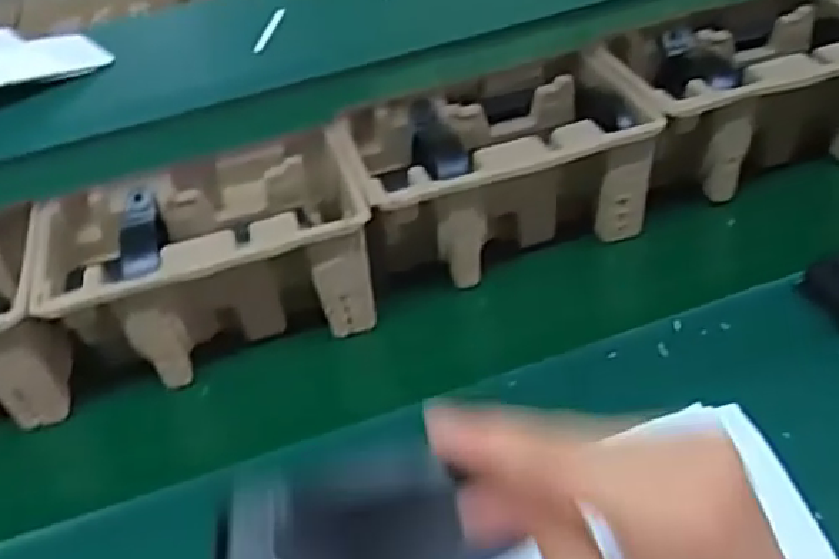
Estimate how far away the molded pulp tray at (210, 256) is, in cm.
62.1
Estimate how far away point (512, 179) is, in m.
0.615
